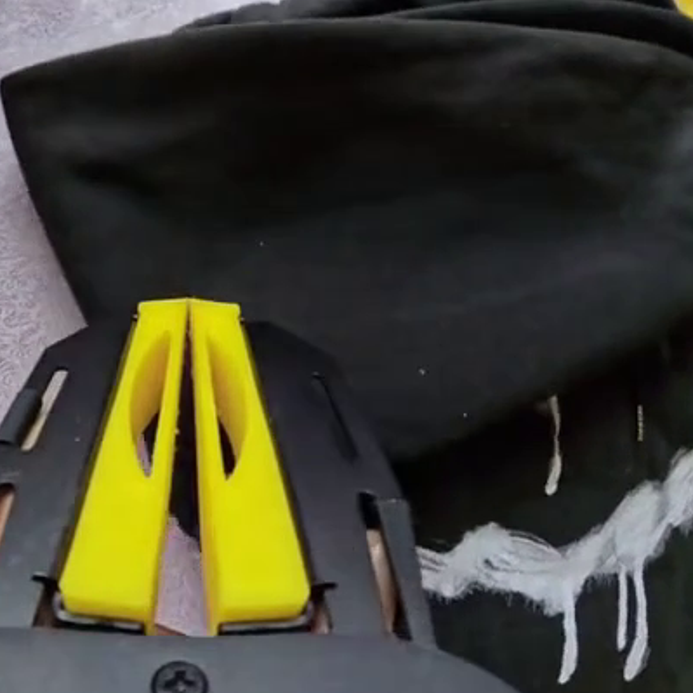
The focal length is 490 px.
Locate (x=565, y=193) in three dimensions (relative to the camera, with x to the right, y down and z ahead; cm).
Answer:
(12.6, -7.9, 26.1)

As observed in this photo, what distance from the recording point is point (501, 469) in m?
0.28

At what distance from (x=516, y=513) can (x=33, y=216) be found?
12.64 inches

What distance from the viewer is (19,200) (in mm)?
215

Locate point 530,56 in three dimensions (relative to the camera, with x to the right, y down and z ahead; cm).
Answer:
(10.7, -14.4, 22.9)

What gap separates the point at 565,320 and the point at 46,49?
0.34m

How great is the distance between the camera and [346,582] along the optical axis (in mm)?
70

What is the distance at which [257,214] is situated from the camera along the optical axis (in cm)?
22.0

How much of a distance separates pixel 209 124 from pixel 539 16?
20.4 centimetres

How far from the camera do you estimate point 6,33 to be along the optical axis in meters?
0.21

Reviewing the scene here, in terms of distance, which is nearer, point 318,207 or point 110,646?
point 110,646

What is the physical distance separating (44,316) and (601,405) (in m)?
0.33

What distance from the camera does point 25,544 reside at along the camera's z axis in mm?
58

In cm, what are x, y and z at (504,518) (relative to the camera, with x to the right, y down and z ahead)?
(9.6, 9.7, 27.8)

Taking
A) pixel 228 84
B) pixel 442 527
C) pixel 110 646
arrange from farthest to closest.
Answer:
pixel 442 527, pixel 228 84, pixel 110 646

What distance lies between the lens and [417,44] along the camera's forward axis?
0.689 ft

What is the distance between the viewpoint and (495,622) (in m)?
0.27

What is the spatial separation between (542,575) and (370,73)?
0.964ft

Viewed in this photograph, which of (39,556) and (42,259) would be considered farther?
(42,259)

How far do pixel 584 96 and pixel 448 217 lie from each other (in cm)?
11.0

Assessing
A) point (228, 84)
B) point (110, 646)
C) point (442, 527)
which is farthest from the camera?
point (442, 527)

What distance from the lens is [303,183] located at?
0.23 m
